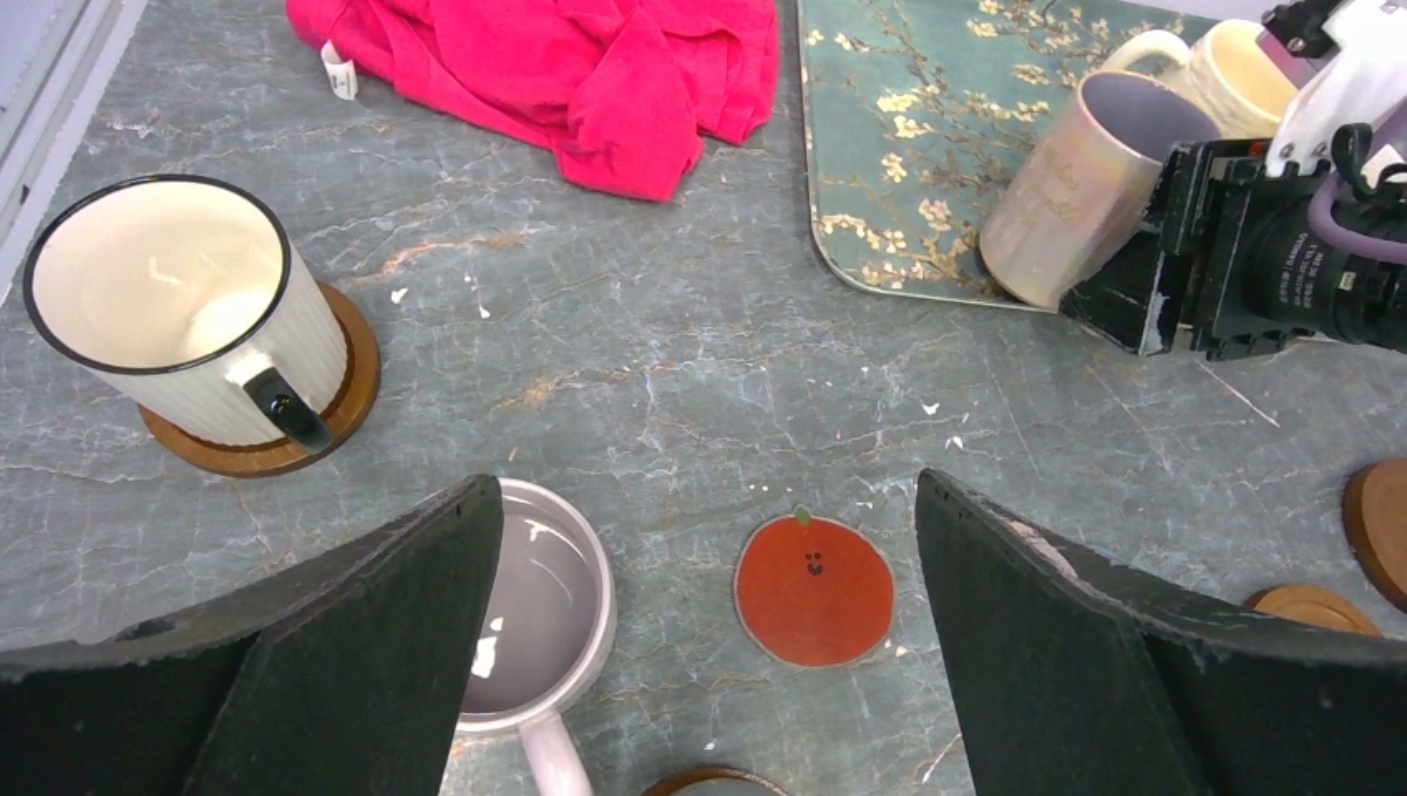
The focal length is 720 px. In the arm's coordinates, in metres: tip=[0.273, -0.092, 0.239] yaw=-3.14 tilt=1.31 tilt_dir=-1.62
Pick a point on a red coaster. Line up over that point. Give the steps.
Red coaster: pixel (813, 587)
Spot straight below the gripper: (622, 625)
Gap right in the picture ≈ 0.099 m
Gap up in the picture ≈ 0.020 m
Picture right, in the arm's axes = (cos(yaw), sin(yaw)) = (cos(-3.14), sin(-3.14)) = (-1.000, -0.002)
Picture up, in the arm's axes = (-sin(yaw), cos(yaw)) = (0.002, -1.000)
Move = gap right × picture right + gap up × picture up = 0.099 × (-1.000, -0.002) + 0.020 × (0.002, -1.000) = (-0.099, -0.020) m
Goal = tip + move = (0.273, -0.092) + (-0.099, -0.020) = (0.174, -0.112) m
Distance to move = √((-0.099)² + (-0.020)²) = 0.101 m
Lined up before the move (within 0.02 m)? 0.101 ≥ 0.02, so no
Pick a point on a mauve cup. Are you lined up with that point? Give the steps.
Mauve cup: pixel (1067, 214)
Spot straight below the gripper: (622, 625)
Gap right in the picture ≈ 0.226 m
Gap up in the picture ≈ 0.208 m
Picture right, in the arm's axes = (cos(yaw), sin(yaw)) = (cos(-3.14), sin(-3.14)) = (-1.000, -0.002)
Picture up, in the arm's axes = (-sin(yaw), cos(yaw)) = (0.002, -1.000)
Move = gap right × picture right + gap up × picture up = 0.226 × (-1.000, -0.002) + 0.208 × (0.002, -1.000) = (-0.226, -0.208) m
Goal = tip + move = (0.273, -0.092) + (-0.226, -0.208) = (0.047, -0.300) m
Distance to move = √((-0.226)² + (-0.208)²) = 0.307 m
Lined up (within 0.02 m)? 0.307 ≥ 0.02, so no
